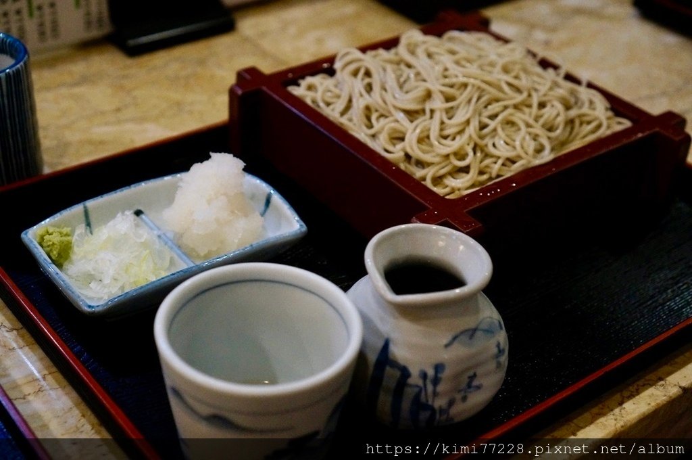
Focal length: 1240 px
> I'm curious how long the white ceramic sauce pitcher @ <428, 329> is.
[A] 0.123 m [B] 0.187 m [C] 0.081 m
C
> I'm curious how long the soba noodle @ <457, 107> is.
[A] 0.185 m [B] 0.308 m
A
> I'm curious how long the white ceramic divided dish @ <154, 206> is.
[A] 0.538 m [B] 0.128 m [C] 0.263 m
B
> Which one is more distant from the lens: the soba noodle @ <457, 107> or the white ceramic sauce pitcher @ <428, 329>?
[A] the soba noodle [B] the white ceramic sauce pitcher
A
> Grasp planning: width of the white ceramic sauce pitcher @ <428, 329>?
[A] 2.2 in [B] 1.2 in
A
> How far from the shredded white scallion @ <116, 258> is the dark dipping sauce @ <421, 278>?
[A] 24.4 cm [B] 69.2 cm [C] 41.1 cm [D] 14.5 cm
D
